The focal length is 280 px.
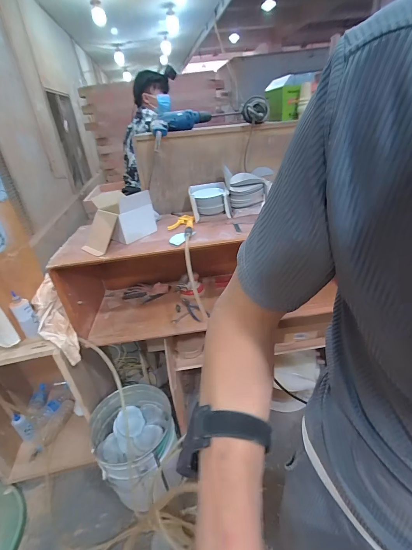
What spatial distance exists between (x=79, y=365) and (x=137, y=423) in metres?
0.356

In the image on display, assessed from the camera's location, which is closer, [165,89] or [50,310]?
[50,310]

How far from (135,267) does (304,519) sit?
0.952 m

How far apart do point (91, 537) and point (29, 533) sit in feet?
0.783

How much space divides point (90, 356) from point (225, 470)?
1051 mm

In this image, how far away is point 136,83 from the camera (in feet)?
5.347

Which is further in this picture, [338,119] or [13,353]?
[13,353]

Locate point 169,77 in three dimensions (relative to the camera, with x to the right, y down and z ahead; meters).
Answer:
(-0.224, -1.220, 1.749)

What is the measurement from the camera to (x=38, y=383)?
58.05 inches

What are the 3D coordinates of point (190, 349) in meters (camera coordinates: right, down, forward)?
(-0.064, 0.309, 1.182)

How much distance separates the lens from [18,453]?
1.191m

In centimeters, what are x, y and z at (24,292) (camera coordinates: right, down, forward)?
(-63.4, 6.0, 98.9)

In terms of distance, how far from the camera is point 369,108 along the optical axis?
0.539ft

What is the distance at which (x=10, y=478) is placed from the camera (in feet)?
3.726

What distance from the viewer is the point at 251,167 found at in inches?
46.15

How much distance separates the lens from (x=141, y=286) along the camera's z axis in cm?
122.8

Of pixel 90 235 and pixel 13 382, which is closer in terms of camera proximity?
pixel 90 235

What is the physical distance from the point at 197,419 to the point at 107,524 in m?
1.161

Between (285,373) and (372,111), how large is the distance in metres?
1.298

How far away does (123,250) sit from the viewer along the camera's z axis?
866 millimetres

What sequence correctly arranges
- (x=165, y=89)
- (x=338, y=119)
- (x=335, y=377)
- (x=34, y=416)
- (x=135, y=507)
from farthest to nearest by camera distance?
1. (x=165, y=89)
2. (x=34, y=416)
3. (x=135, y=507)
4. (x=335, y=377)
5. (x=338, y=119)

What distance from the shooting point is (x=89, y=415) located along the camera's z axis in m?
1.037

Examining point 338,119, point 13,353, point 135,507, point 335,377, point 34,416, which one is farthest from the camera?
point 34,416
